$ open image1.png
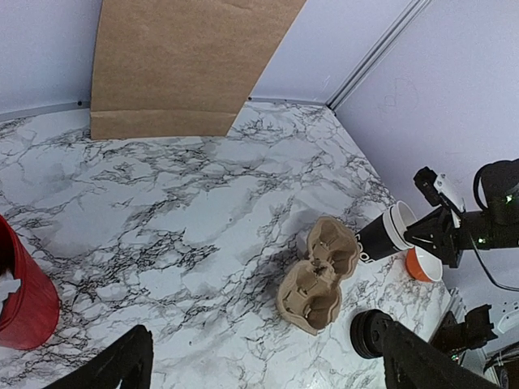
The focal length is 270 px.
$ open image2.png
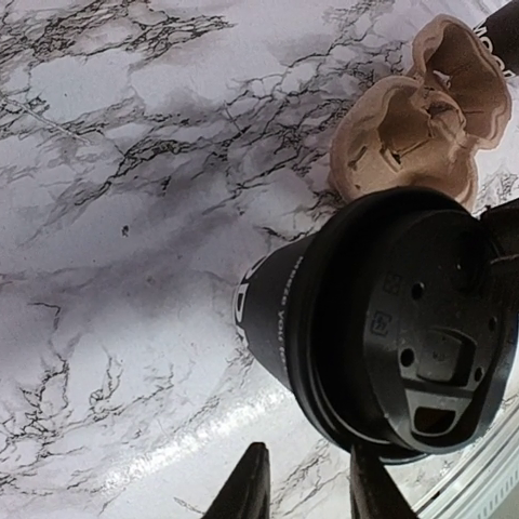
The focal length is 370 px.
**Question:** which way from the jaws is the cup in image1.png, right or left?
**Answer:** Right

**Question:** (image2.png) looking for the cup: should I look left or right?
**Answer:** Right

